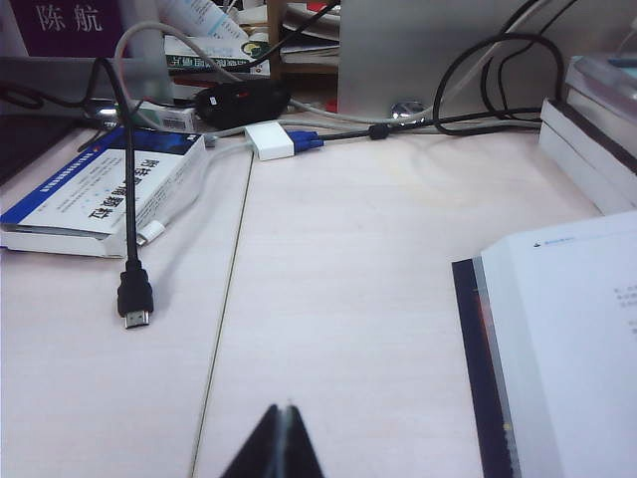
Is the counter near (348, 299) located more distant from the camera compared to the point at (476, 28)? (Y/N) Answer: N.
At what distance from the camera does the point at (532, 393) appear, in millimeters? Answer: 236 mm.
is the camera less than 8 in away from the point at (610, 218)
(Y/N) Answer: N.
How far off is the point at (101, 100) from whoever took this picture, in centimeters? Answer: 52.0 cm.
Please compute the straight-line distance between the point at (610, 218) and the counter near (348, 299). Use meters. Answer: 0.182 m.
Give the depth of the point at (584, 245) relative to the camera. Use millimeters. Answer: 291 mm.
